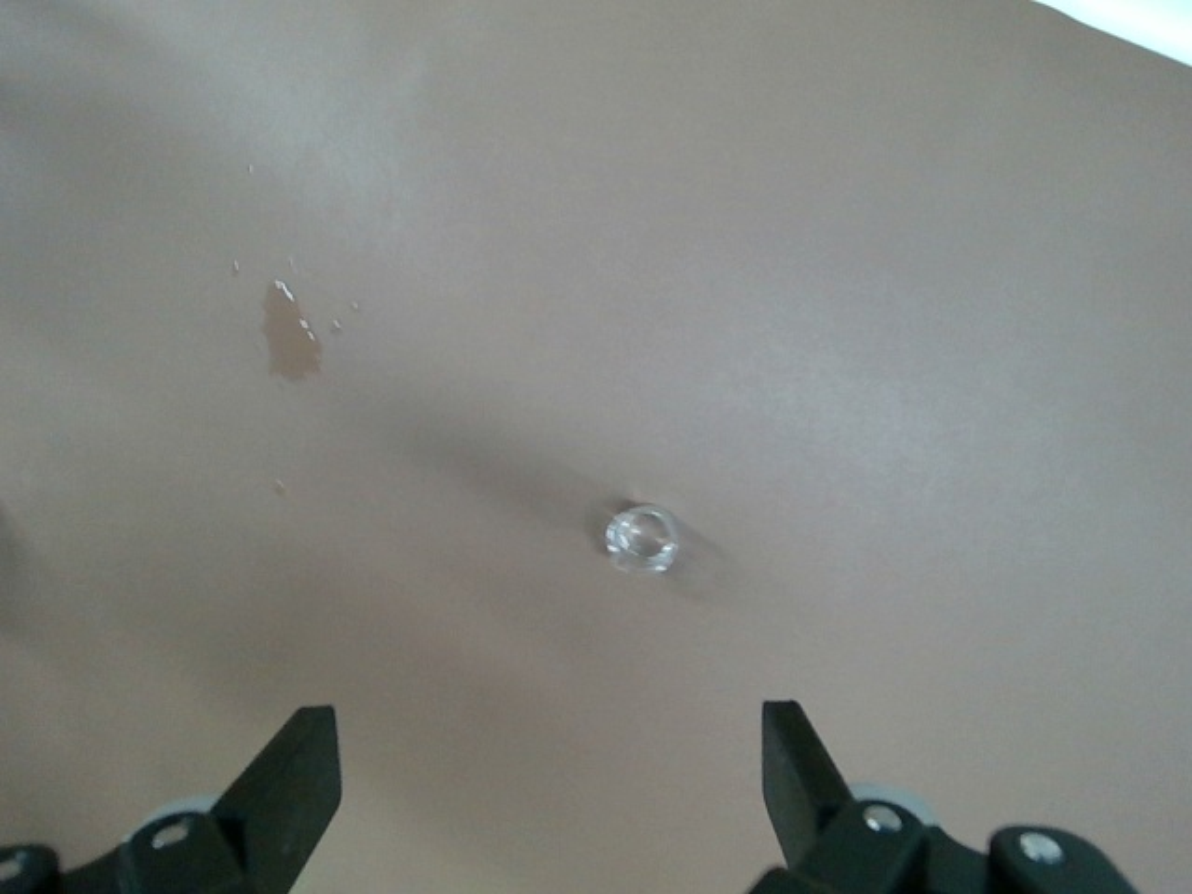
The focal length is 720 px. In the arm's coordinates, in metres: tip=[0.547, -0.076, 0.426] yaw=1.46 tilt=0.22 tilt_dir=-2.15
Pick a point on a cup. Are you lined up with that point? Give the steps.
Cup: at (643, 537)
Going straight down, the gripper lands at: (683, 513)
Offset right in the image ≈ -0.033 m
Offset up in the image ≈ -0.020 m
Image right, in the arm's axes = (cos(yaw), sin(yaw)) = (cos(1.46), sin(1.46)) = (0.111, 0.994)
Image up, in the arm's axes = (-sin(yaw), cos(yaw)) = (-0.994, 0.111)
Move = offset right × image right + offset up × image up = -0.033 × (0.111, 0.994) + (-0.020) × (-0.994, 0.111) = (0.016, -0.035) m
New position = tip + move = (0.547, -0.076) + (0.016, -0.035) = (0.563, -0.111) m
Distance to move = √(0.016² + (-0.035)²) = 0.038 m
Lined up (within 0.02 m)? 0.038 ≥ 0.02, so no
